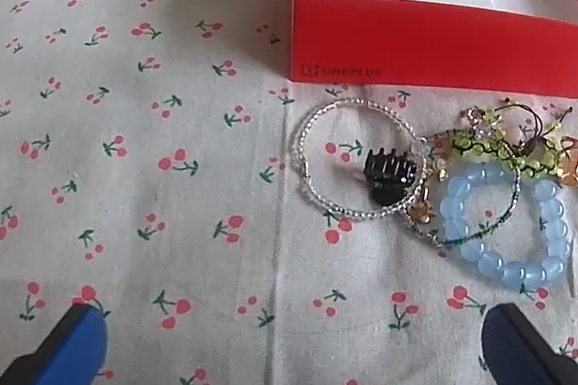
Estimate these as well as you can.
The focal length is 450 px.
> Should a person facing the camera turn right to look at the black hair clip?
no
> If the black hair clip were shoved to the right across the picture, would it head toward the edge or the middle?
the edge
